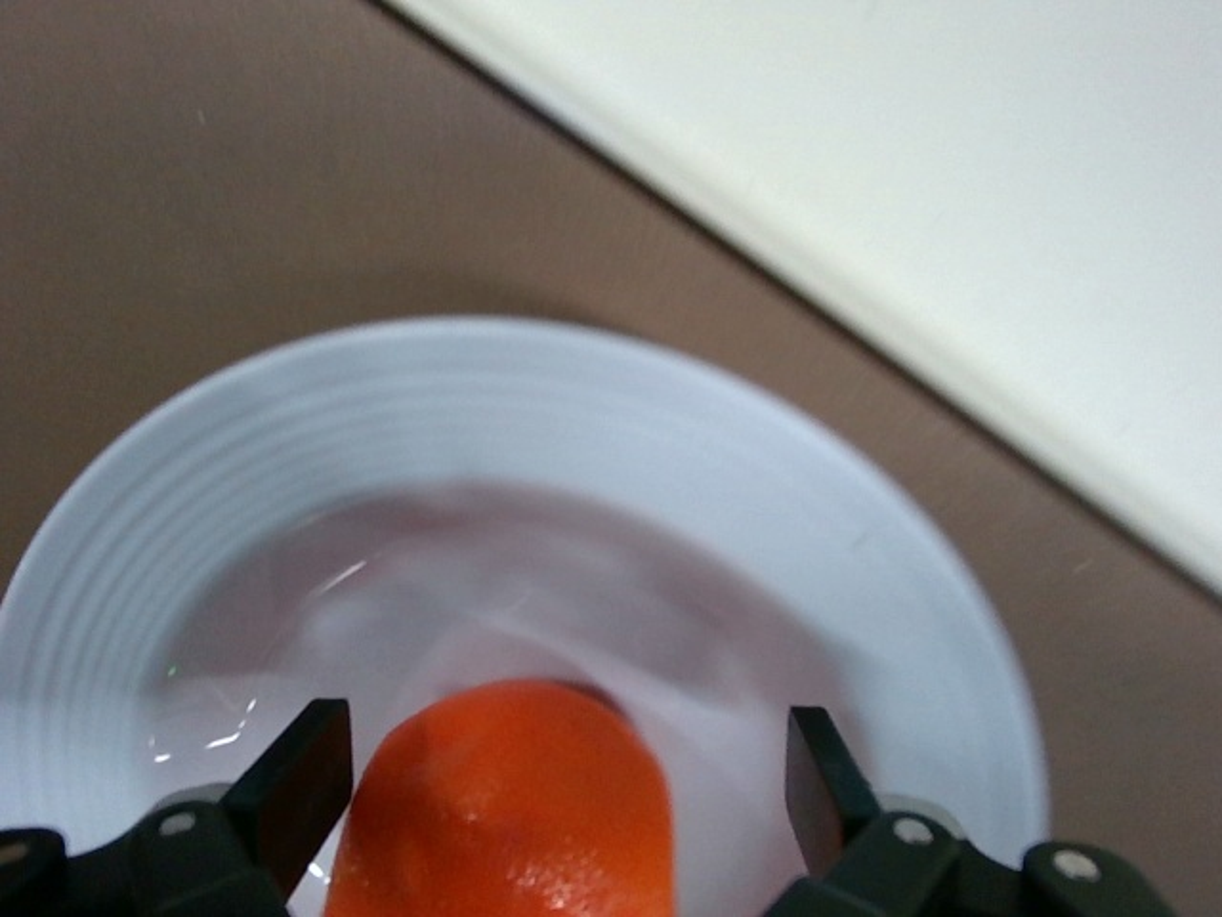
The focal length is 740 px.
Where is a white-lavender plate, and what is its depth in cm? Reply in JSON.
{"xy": [573, 409], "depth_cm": 13.9}
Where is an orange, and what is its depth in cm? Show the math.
Location: (506, 801)
Edges: (354, 798), (671, 798)
Size in pixels = 671 - 354 = 317 px
True size ~ 6.1 cm
Distance from the camera = focal length * true size / size in pixels = 740 * 6.1 / 317 = 14.2 cm
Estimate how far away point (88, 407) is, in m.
0.166
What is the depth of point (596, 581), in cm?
16.2
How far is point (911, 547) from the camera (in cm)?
13.9
